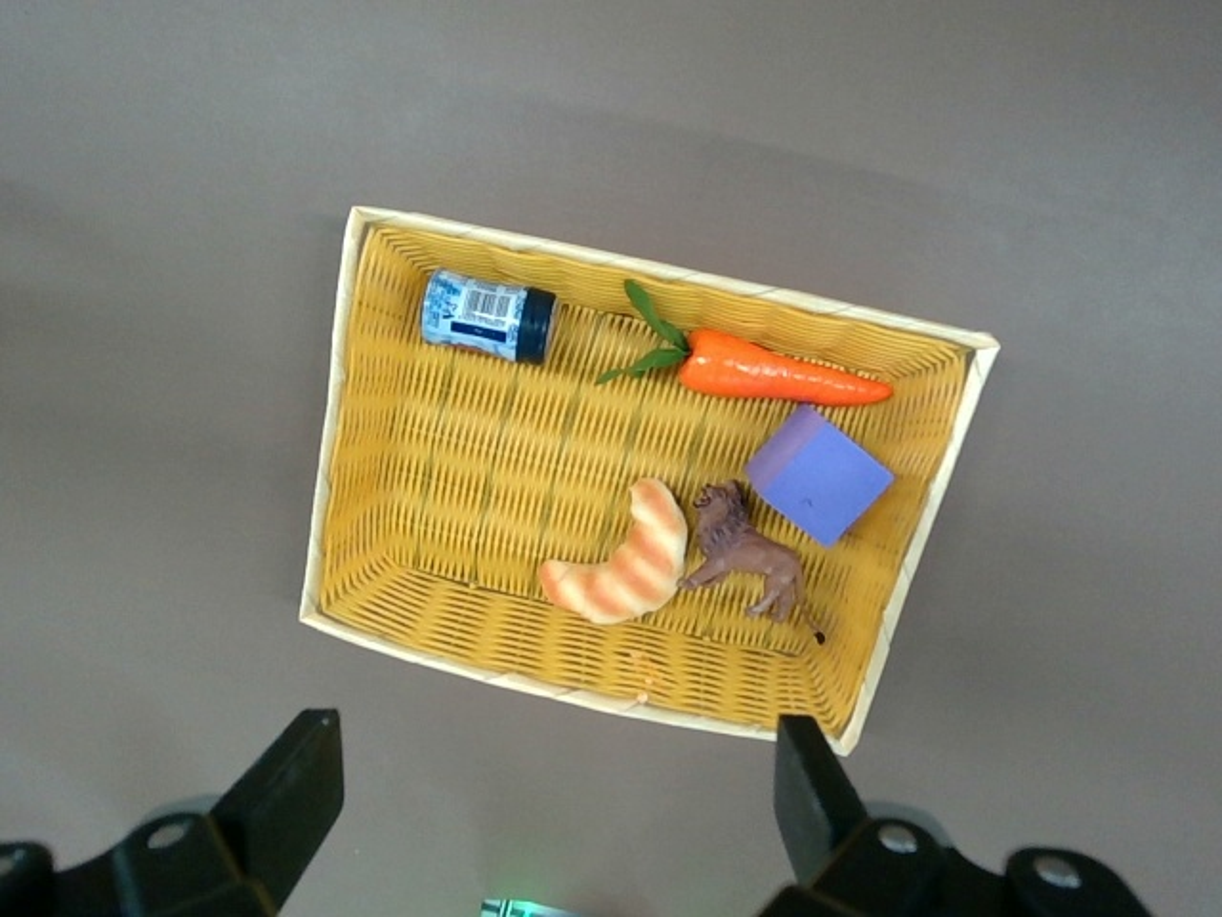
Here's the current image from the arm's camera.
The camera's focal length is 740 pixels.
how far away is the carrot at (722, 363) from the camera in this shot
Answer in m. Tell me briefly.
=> About 0.464 m from the camera.
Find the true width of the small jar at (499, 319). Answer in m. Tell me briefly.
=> It's about 0.043 m across.
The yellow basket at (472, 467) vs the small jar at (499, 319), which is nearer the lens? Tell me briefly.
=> The small jar sits closer.
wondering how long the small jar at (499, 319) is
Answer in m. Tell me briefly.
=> I'd say 0.079 m.
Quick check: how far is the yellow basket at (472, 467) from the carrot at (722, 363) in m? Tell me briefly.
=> approx 0.192 m
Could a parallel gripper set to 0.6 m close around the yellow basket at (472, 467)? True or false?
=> true
